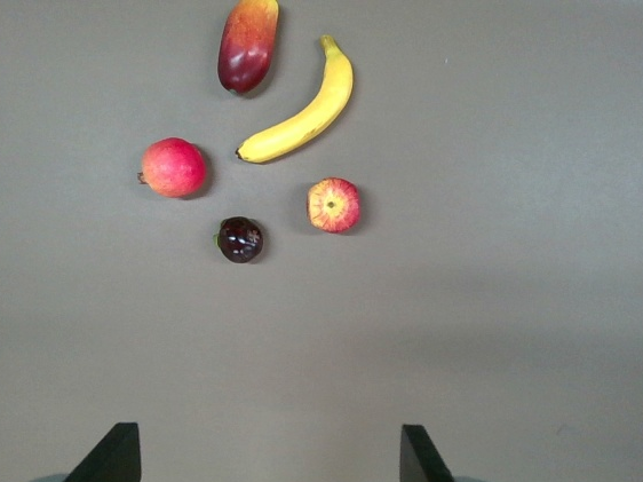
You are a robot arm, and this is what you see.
Q1. So how far away from us is the small dark round fruit in this picture (centimeters)? Number only.
A1. 57.0

Q2. Looking at the small dark round fruit, how wide is it (centimeters)? Number only.
A2. 6.2

Q3. Please determine how far apart the small dark round fruit at <239, 239> and the banana at <290, 134> are. Give it in centimeters. Number only.
A3. 14.7

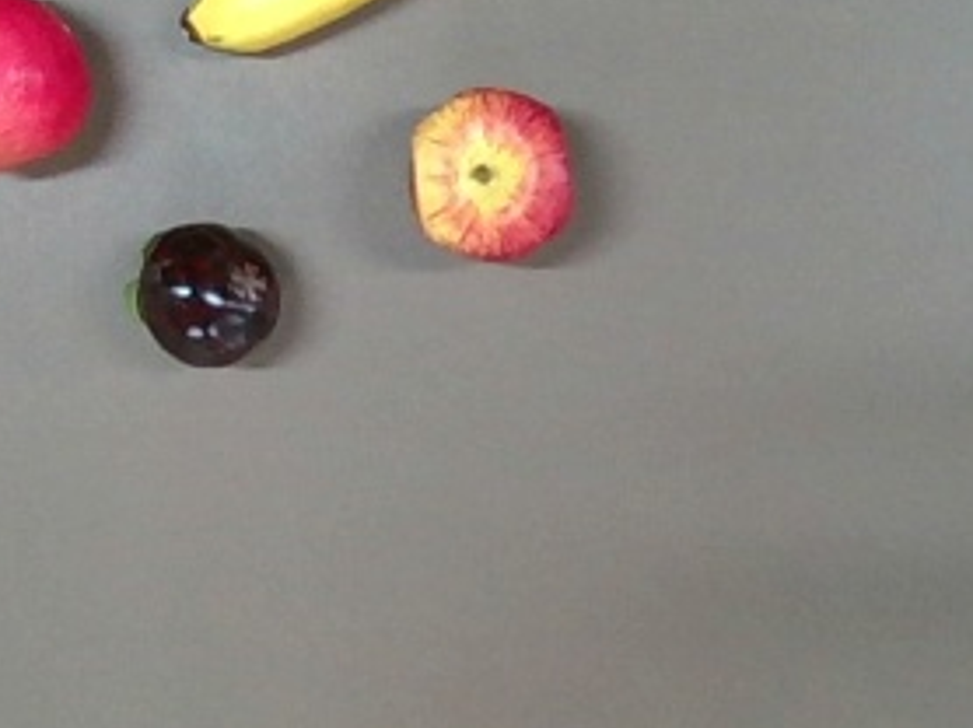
Q4. So how far away from us is the small dark round fruit at <204, 292> in this picture (centimeters)? Number only.
A4. 55.8

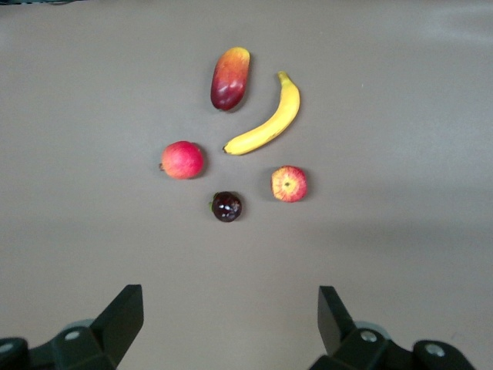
Q5. So how far away from us is the small dark round fruit in this picture (centimeters)? Number only.
A5. 57.5

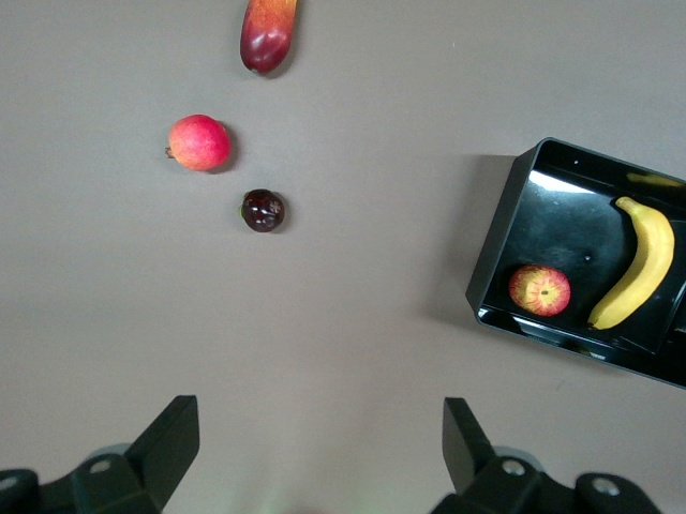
Q6. So how far away from us is the banana at <654, 257> in this picture (centimeters)? Number only.
A6. 55.9

